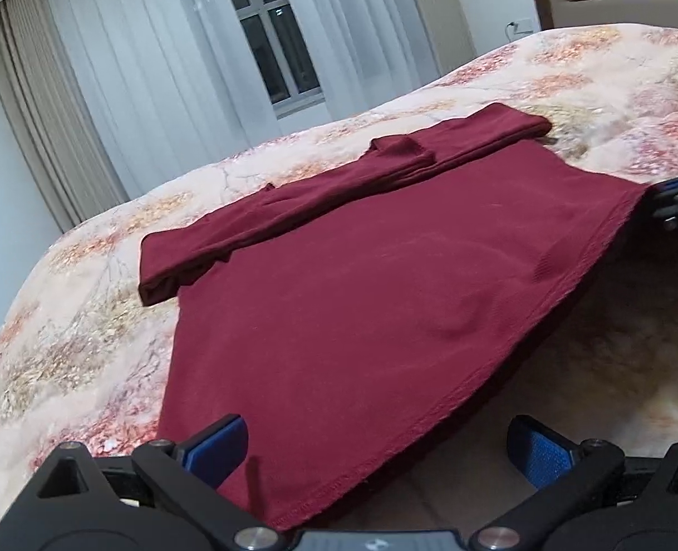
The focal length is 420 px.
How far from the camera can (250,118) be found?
8.522ft

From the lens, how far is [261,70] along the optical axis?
10.292 ft

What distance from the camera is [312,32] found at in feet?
8.092

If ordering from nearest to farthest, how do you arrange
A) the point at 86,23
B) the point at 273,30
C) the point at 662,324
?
1. the point at 662,324
2. the point at 86,23
3. the point at 273,30

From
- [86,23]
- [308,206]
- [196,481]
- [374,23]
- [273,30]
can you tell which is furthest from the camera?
[273,30]

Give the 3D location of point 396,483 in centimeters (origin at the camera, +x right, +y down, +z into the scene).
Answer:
(2.1, 7.9, 14.3)

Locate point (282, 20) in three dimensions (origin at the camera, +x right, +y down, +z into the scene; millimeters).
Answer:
(-522, -2166, 3011)

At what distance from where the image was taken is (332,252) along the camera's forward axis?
33.5 cm

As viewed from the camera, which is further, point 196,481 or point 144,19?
point 144,19

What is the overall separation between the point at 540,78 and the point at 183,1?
2.477 metres

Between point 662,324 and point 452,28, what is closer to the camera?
point 662,324

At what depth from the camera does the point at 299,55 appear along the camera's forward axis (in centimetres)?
316.0

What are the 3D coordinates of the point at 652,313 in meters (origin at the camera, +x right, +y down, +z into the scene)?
(0.157, 0.015, 0.164)

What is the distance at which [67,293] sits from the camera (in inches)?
20.77

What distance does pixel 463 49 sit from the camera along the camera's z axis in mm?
2712

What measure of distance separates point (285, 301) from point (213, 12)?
2.773m

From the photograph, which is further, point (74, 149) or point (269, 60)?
point (269, 60)

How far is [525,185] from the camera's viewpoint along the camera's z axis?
13.33 inches

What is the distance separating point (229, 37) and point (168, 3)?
0.509 meters

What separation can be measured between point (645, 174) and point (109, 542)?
0.434 meters

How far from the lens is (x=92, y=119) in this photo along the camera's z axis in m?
2.260

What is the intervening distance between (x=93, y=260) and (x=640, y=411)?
2.335 feet

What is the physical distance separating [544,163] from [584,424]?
310 mm
